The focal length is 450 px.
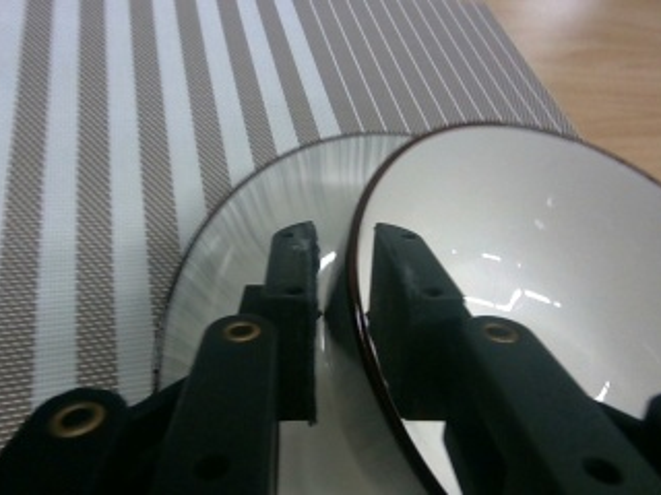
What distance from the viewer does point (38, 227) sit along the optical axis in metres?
0.146

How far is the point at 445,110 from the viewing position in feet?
0.808

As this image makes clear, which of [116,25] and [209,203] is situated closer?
[209,203]

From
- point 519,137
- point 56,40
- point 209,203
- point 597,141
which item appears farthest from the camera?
point 597,141

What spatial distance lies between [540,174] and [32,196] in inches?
6.43

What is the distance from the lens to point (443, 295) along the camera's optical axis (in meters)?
0.076

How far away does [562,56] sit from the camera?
0.320 m

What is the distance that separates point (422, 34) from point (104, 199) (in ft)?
0.720

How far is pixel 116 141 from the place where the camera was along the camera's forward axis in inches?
6.84

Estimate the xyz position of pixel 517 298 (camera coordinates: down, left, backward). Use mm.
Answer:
(19, -70, -173)

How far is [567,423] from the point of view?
0.054 m

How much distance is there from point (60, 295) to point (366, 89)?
17.5 centimetres

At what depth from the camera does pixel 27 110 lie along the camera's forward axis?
0.169 metres

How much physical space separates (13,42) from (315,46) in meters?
0.144

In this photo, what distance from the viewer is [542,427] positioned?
53 mm

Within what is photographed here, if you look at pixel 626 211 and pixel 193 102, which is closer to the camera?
pixel 626 211

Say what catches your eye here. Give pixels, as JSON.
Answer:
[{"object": "plate", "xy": [246, 238]}, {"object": "small bowl", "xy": [546, 238]}]

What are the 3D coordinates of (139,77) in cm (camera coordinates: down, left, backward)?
(-7.7, 8.6, -19.6)
